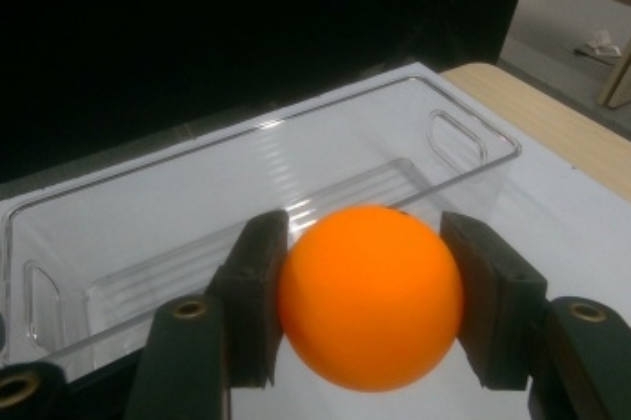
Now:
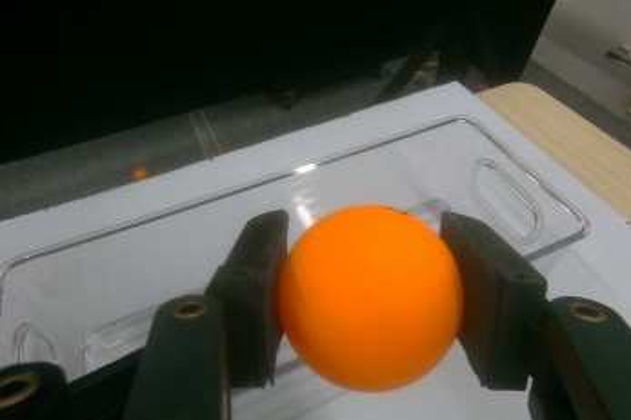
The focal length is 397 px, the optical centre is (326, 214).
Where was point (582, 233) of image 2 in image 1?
[515, 154]
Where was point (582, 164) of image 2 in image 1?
[535, 126]
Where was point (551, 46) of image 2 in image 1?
[521, 47]
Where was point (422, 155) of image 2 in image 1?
[382, 112]
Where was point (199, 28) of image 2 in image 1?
[180, 44]
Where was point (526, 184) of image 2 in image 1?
[470, 126]
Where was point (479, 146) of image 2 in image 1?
[430, 100]
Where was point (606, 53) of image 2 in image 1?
[573, 51]
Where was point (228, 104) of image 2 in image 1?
[212, 118]
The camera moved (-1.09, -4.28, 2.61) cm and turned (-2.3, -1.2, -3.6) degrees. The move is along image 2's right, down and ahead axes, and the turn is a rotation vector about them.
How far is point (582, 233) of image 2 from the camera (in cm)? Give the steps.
In image 1: (515, 154)
Lens distortion: small
Corrected for the turn = (515, 154) rotated by (2.3, 1.2, 3.6) degrees = (531, 149)
Disparity in y = 149 - 233 = -84 px
Pixels from centre = 149 - 214 = -65 px
Depth = (focal length * move down - pixels from centre * move ahead) / disparity = (397 * (-4.28) - (-65) * 2.61) / (-84) = (-1699.16 - (-169.65)) / (-84) = -1529.51 / (-84) = 18.2 cm
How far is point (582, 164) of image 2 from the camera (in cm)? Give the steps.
In image 1: (535, 126)
Lens distortion: small
Corrected for the turn = (535, 126) rotated by (2.3, 1.2, 3.6) degrees = (553, 122)
Disparity in y = 122 - 164 = -42 px
Pixels from centre = 122 - 214 = -92 px
Depth = (focal length * move down - pixels from centre * move ahead) / disparity = (397 * (-4.28) - (-92) * 2.61) / (-42) = (-1699.16 - (-240.12)) / (-42) = -1459.04 / (-42) = 34.7 cm
